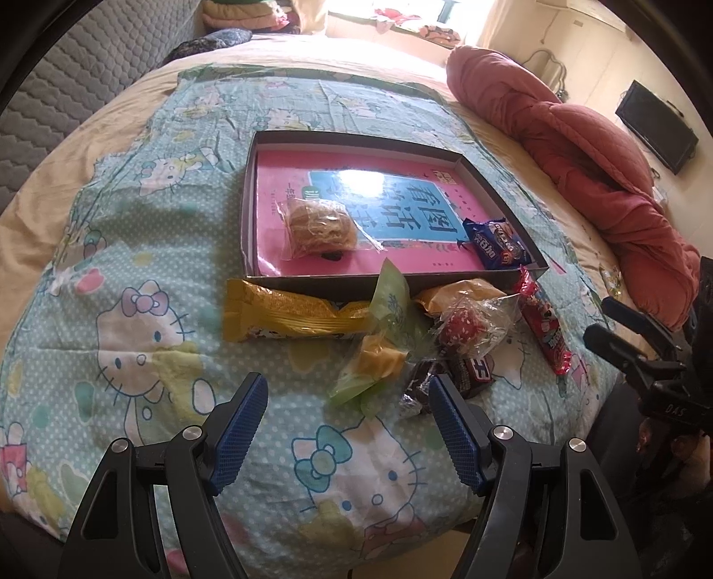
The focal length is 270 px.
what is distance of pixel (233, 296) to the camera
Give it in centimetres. 15.3
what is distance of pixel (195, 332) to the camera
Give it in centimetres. 15.4
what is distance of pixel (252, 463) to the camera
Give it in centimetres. 12.5
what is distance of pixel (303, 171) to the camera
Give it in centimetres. 27.7
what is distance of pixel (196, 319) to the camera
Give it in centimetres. 16.0
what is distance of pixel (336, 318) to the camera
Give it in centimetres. 17.0
